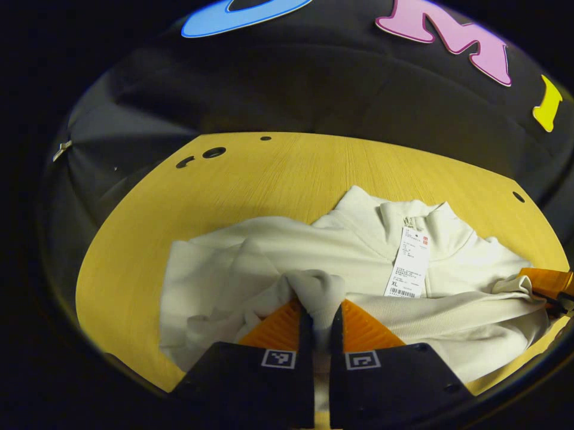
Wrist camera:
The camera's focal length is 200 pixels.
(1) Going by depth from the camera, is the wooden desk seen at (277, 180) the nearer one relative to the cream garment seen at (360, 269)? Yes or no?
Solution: No
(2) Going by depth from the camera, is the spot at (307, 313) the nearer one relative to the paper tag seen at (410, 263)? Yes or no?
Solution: Yes
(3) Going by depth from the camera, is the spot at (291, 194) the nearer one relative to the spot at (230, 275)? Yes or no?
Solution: No
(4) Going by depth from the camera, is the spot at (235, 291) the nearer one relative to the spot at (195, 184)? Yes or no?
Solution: Yes
